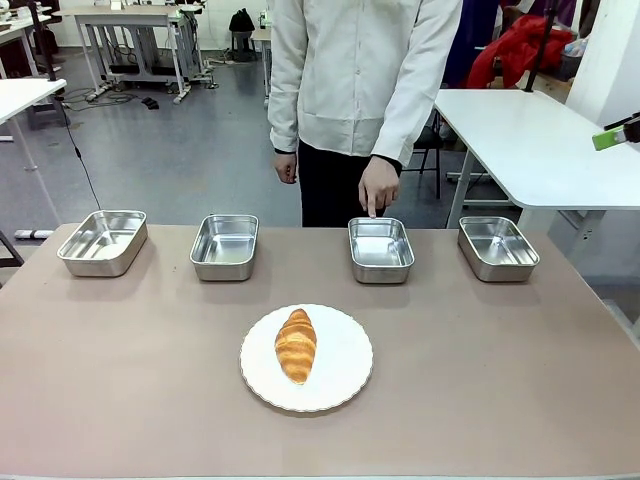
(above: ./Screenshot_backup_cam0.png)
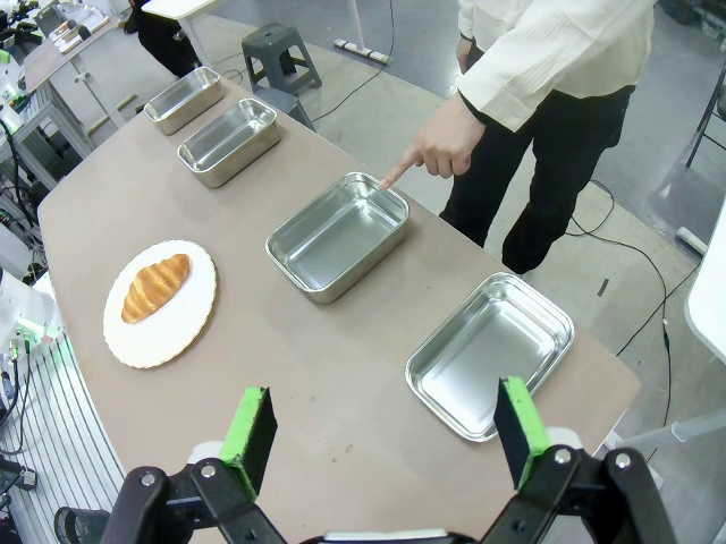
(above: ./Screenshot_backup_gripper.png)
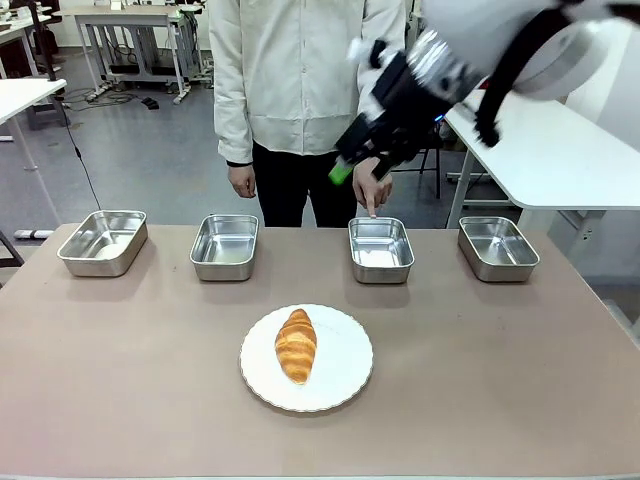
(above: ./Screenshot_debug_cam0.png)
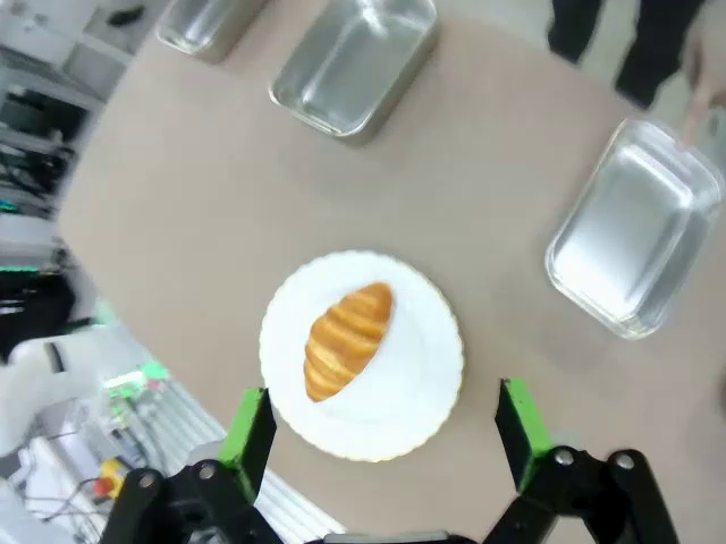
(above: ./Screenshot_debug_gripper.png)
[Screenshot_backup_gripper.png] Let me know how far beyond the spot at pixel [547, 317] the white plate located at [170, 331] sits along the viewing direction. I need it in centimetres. about 11.2cm
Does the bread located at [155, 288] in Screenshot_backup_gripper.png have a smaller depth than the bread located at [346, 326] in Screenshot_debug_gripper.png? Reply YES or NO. NO
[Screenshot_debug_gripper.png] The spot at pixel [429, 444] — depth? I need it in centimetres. about 40.9cm
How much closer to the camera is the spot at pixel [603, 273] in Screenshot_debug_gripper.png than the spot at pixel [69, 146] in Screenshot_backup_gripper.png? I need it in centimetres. 178.1cm
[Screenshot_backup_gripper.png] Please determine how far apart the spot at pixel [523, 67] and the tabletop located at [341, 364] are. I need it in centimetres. about 43.0cm
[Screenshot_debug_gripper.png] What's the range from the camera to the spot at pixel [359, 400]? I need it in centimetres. about 42.2cm
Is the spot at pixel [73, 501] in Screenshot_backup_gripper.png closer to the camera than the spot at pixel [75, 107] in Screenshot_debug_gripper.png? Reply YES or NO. YES
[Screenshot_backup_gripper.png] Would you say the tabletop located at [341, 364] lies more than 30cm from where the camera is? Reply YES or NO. YES
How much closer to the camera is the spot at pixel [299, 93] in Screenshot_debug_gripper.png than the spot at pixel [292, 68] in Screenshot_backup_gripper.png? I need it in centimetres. 193.2cm
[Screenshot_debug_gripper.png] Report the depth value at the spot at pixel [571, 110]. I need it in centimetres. about 36.4cm
